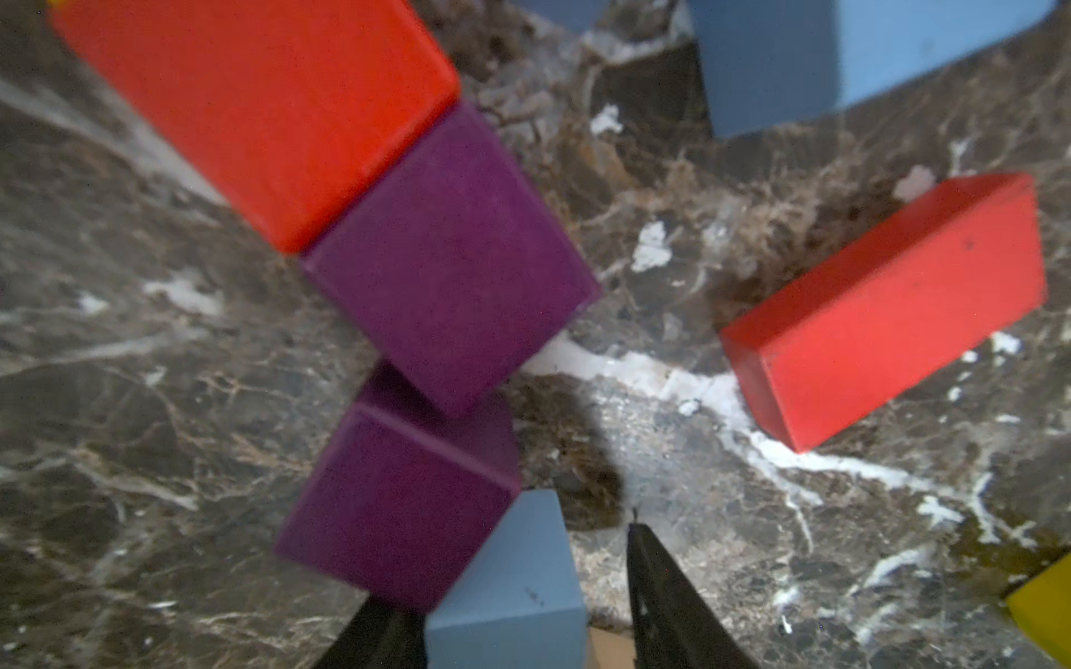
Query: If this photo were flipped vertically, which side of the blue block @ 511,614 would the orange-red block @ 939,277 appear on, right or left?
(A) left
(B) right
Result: (B)
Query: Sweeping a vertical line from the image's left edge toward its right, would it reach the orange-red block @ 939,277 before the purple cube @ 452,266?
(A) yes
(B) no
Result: (B)
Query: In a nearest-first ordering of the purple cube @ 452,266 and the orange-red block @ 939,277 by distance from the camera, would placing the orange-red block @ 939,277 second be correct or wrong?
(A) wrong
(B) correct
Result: (B)
